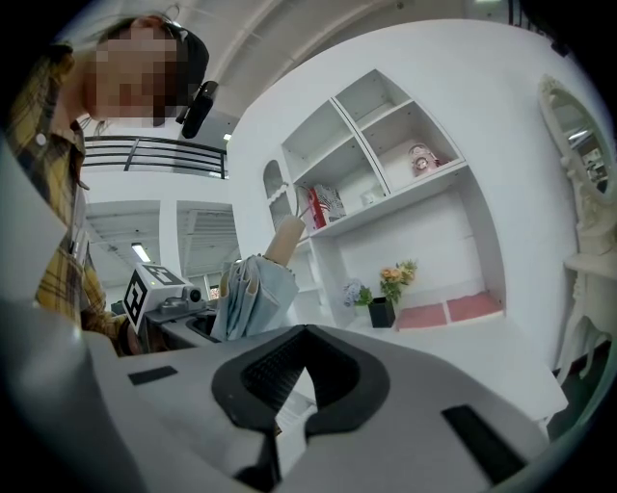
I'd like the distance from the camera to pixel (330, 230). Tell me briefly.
The camera is 690 mm from pixel (330, 230).
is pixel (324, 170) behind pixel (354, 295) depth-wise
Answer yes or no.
Yes.
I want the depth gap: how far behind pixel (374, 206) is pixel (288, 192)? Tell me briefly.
252 mm more distance.
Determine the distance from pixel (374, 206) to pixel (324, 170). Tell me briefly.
358 mm or so.
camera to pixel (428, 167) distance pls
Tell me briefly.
Its depth is about 419 mm.
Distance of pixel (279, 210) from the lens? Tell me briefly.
Its depth is about 826 mm.
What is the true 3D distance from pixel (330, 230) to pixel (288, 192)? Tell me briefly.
Best guess: 309 mm.
